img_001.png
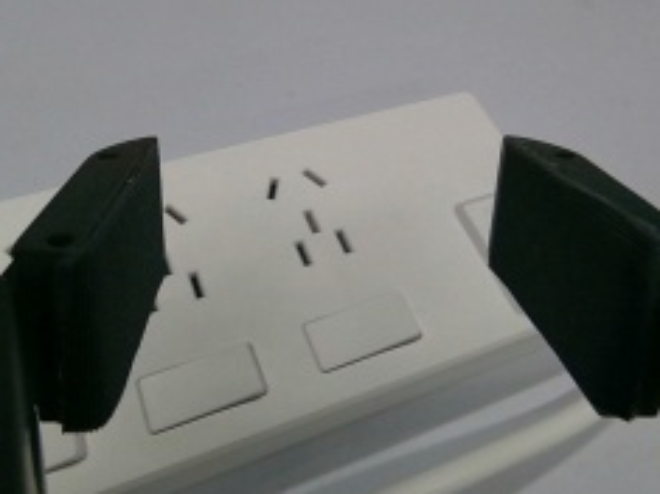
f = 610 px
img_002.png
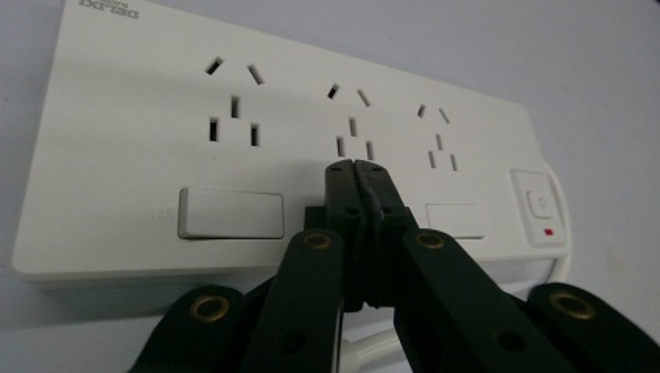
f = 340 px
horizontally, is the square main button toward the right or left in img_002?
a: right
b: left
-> a
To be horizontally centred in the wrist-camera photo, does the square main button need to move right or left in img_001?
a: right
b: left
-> a
